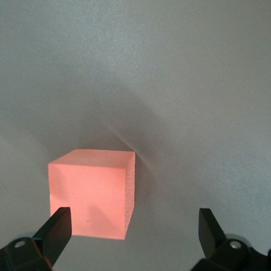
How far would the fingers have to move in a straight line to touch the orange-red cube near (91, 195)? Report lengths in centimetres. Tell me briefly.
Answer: The orange-red cube near (91, 195) lies roughly 4.0 cm from the fingertips.
